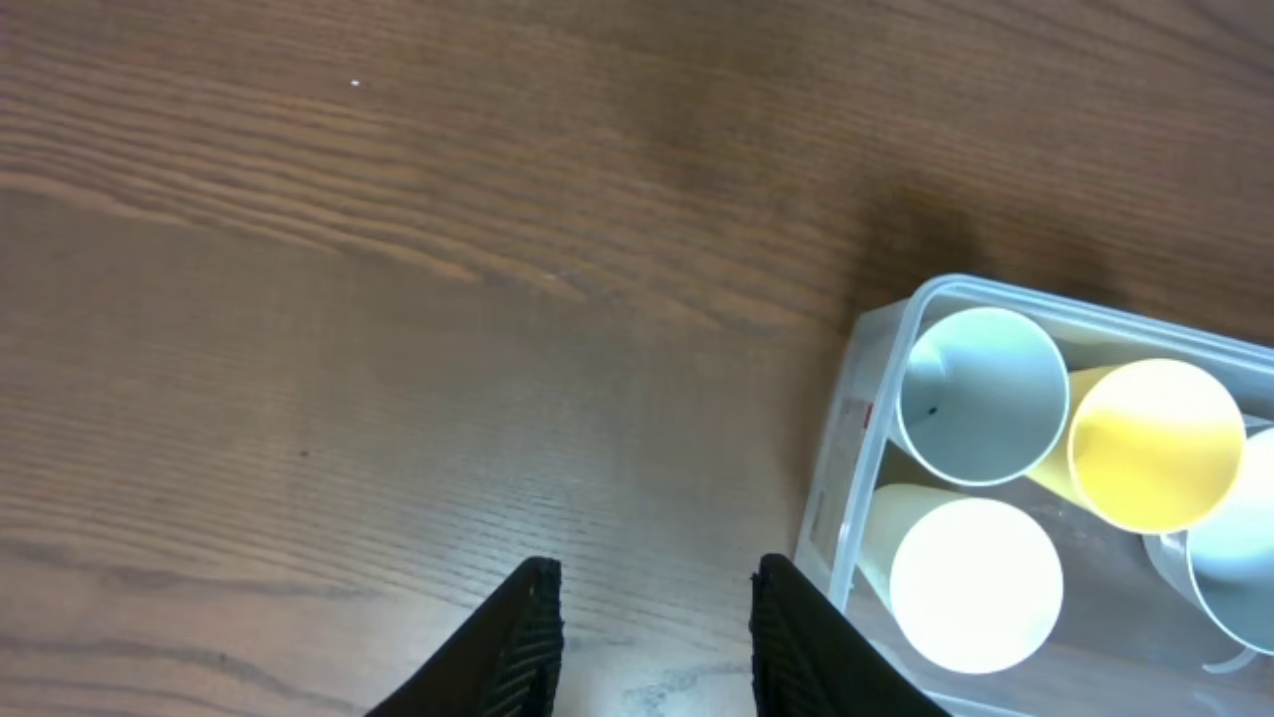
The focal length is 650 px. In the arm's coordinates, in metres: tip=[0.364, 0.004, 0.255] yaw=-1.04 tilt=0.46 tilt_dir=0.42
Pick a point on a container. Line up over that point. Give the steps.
Container: at (1125, 654)
Where the gripper would land: (613, 420)
Offset right in the image ~ 0.304 m
Offset up in the image ~ -0.137 m
Image right, in the arm's axes = (cos(yaw), sin(yaw)) = (cos(-1.04), sin(-1.04)) = (0.506, -0.862)
Image up, in the arm's axes = (-sin(yaw), cos(yaw)) = (0.862, 0.506)
Move = offset right * image right + offset up * image up = 0.304 * (0.506, -0.862) + (-0.137) * (0.862, 0.506) = (0.036, -0.331) m
New position = tip + move = (0.364, 0.004) + (0.036, -0.331) = (0.400, -0.327) m
Length of the move = sqrt(0.036**2 + (-0.331)**2) = 0.333 m
Lined up before moving (within 0.02 m)? 0.333 >= 0.02, so no
